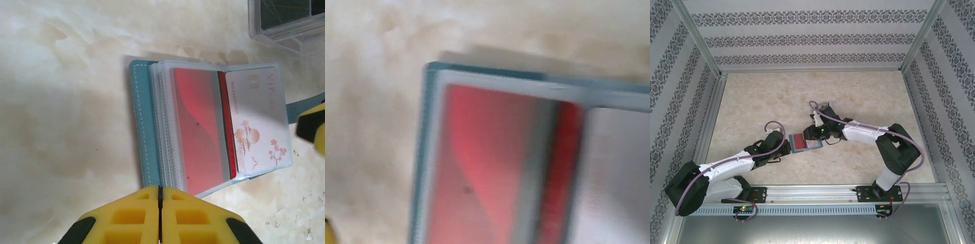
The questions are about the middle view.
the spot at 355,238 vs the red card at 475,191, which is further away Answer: spot at 355,238
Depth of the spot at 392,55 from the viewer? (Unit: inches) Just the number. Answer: 8.0
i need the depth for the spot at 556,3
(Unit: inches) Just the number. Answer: 5.9
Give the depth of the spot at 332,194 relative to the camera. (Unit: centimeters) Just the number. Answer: 23.9
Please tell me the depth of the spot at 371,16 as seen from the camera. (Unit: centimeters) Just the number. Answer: 21.5
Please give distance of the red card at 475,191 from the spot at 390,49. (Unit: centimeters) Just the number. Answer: 9.5
